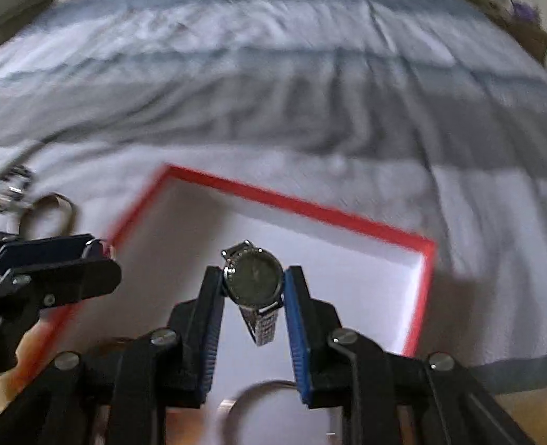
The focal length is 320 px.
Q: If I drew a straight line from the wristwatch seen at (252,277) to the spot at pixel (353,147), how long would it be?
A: approximately 0.213 m
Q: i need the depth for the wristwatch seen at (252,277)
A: approximately 0.118 m
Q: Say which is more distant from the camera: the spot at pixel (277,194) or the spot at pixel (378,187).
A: the spot at pixel (378,187)
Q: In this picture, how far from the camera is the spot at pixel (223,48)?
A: approximately 0.468 m
